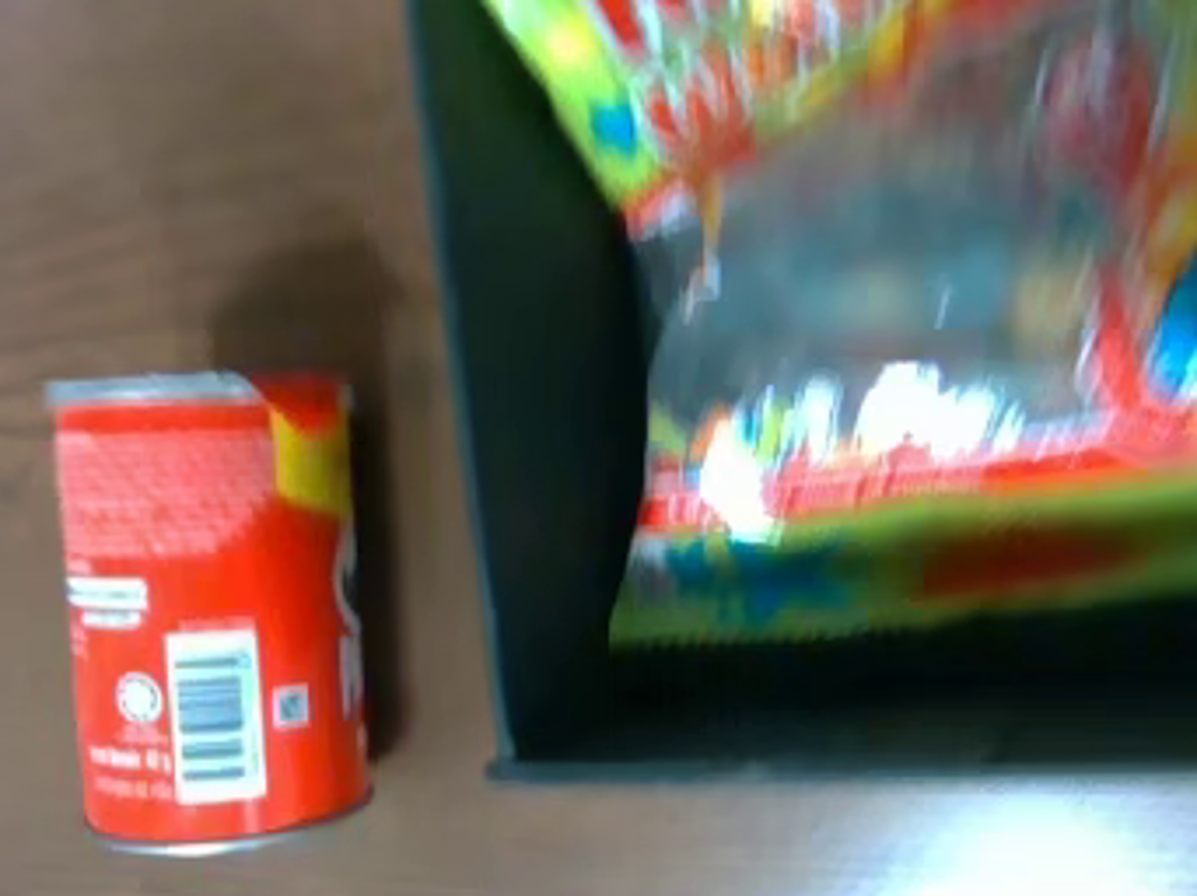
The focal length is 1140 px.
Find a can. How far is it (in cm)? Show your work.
Pixel: (204, 453)
Opposite edges: (198, 376), (224, 848)
Apparent size = √((224 − 198)² + (848 − 376)²) = 473 px
Real size ≈ 9.9 cm
Depth = focal length × real size ÷ apparent size = 1140 × 9.9 ÷ 473 = 23.9 cm
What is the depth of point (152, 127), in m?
0.309
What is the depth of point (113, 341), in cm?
32.5
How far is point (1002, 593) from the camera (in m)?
0.198
